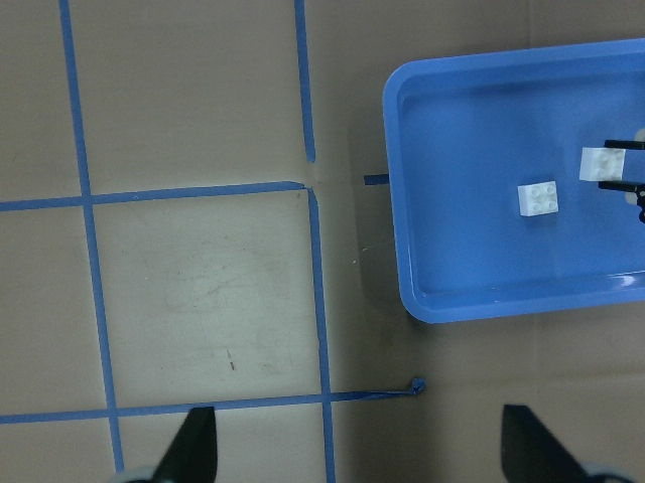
Looking through the camera, pixel column 606, row 65 is about forty-eight centimetres away.
From where the picture was taken, pixel column 423, row 399 is about fifty-three centimetres away.
The 3D distance between pixel column 18, row 280 and pixel column 182, row 120 comes to twenty-five centimetres.
The distance from the camera to pixel column 533, row 398 is fifty-three centimetres.
The straight-line distance between pixel column 606, row 65 and pixel column 159, row 388 is fifty-nine centimetres.
